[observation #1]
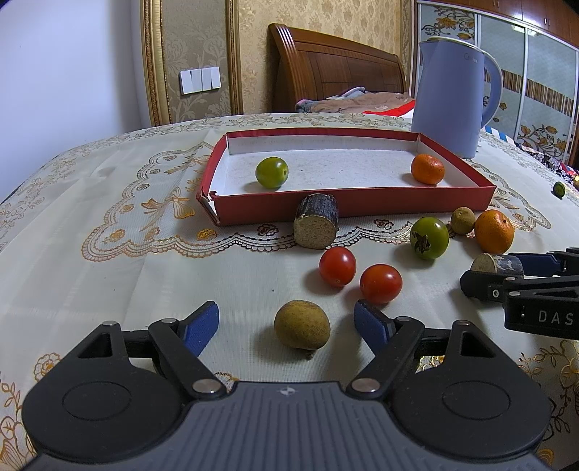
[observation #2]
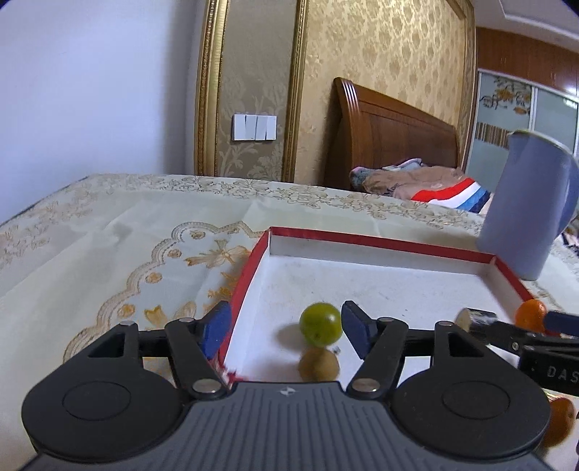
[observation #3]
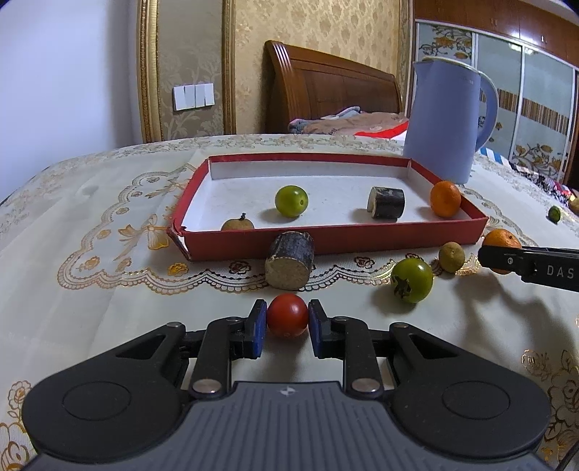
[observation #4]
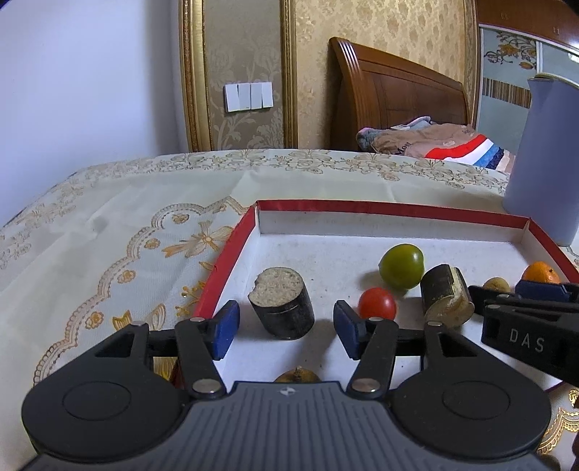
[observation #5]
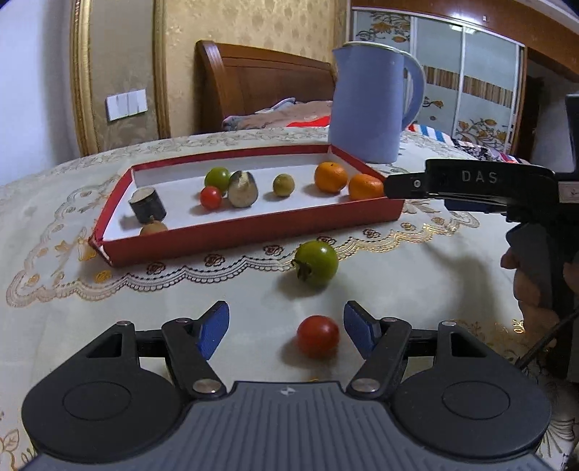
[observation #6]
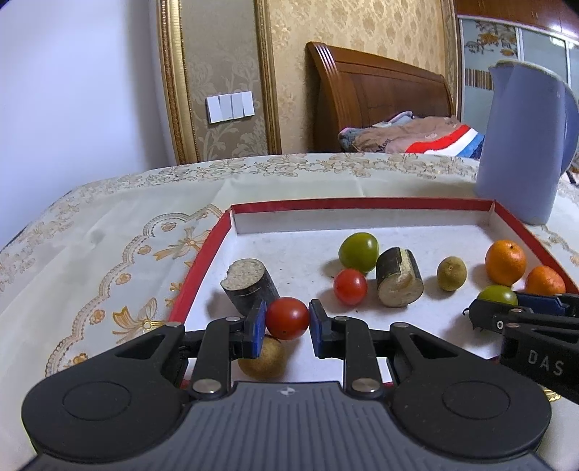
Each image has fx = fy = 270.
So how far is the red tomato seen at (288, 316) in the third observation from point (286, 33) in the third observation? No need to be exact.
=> About 1477 millimetres, straight-line.
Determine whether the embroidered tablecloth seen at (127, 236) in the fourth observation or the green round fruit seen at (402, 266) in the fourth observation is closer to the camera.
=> It looks like the green round fruit is nearer.
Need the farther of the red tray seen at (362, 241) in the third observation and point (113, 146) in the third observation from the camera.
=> The farther one is point (113, 146) in the third observation.
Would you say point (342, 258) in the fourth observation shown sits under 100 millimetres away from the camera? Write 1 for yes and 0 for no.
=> 0
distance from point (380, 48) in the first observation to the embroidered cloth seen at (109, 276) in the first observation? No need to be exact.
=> Approximately 2602 millimetres.
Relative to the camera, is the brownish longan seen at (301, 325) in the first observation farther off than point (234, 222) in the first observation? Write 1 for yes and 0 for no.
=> 0
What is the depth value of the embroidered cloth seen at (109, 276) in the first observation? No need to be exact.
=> About 186 millimetres.
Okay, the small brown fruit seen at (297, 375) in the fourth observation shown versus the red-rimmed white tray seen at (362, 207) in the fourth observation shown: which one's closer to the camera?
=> It's the small brown fruit.
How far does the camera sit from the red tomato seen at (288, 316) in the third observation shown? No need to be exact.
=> Looks like 139 millimetres.
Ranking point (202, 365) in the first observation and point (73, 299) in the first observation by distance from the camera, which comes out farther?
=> Point (73, 299) in the first observation is deeper.
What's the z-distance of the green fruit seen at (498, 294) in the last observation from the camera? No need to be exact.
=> Looks like 139 millimetres.
